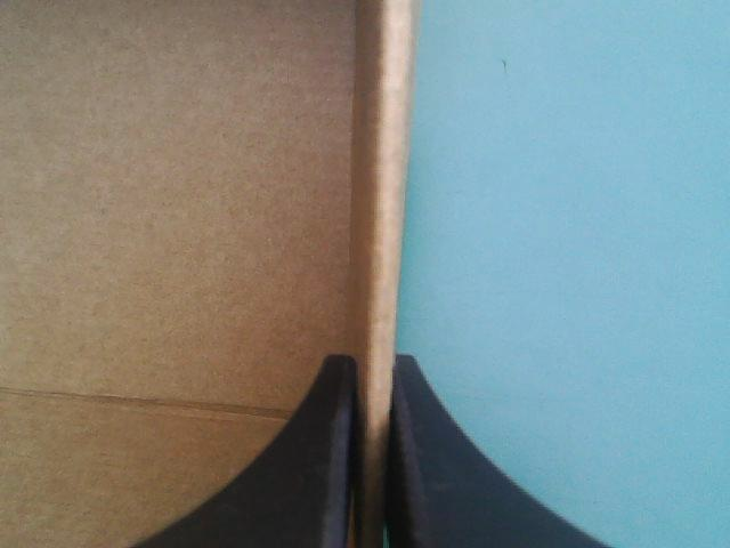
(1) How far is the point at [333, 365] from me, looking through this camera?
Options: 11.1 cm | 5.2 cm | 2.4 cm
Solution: 11.1 cm
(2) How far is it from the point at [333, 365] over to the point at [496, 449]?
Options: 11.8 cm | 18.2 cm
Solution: 11.8 cm
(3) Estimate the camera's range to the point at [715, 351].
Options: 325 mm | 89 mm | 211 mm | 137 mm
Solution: 211 mm
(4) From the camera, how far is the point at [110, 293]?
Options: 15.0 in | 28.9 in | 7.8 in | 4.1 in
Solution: 7.8 in
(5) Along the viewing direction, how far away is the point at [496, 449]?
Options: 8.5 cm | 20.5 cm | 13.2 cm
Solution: 20.5 cm
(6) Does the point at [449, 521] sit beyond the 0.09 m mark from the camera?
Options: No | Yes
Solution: No
